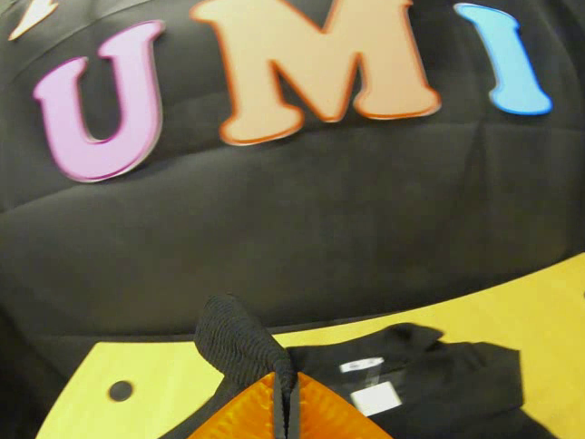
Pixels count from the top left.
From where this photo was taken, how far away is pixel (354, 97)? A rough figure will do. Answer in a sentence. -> Pixel (354, 97) appears at a camera distance of 13 in.
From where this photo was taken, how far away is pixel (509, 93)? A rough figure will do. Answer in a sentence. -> Pixel (509, 93) appears at a camera distance of 12 in.
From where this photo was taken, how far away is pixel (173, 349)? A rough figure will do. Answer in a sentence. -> Pixel (173, 349) appears at a camera distance of 15 in.
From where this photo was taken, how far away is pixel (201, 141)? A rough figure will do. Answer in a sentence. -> Pixel (201, 141) appears at a camera distance of 14 in.
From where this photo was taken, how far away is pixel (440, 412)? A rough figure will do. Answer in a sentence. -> Pixel (440, 412) appears at a camera distance of 7 in.
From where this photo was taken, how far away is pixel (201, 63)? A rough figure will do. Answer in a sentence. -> Pixel (201, 63) appears at a camera distance of 12 in.
